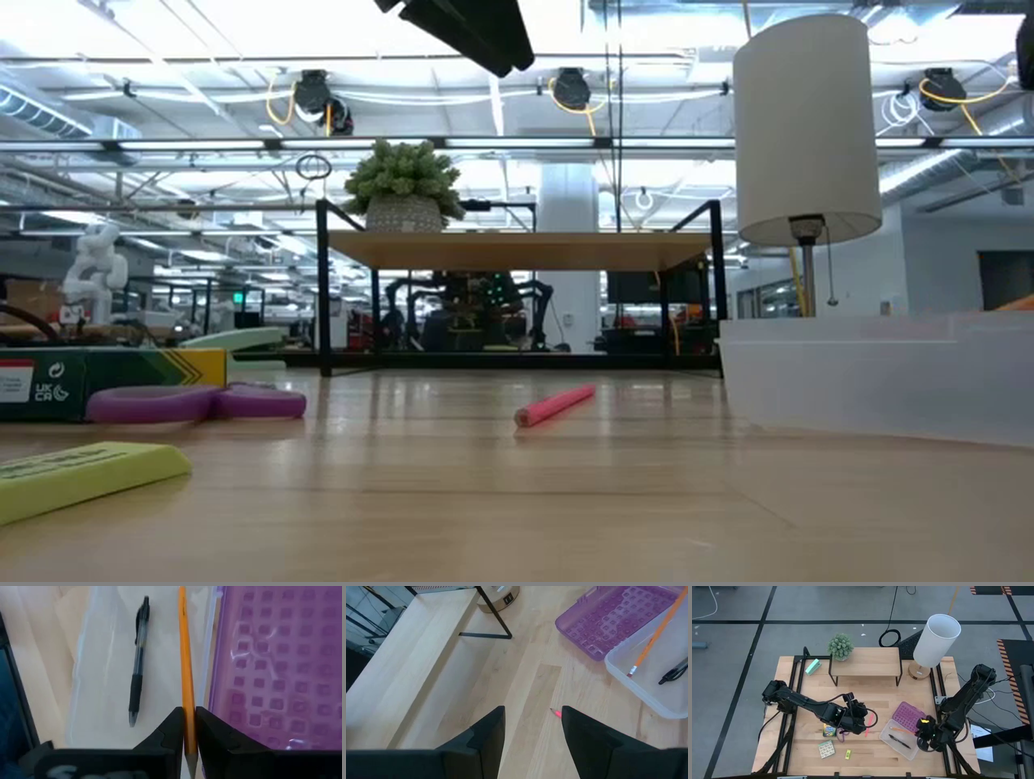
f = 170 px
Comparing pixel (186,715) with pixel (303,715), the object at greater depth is pixel (303,715).
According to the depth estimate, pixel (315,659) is 14.3 centimetres from the camera.
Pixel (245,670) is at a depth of 15.7 centimetres.
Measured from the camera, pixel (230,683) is 16.0 centimetres away.
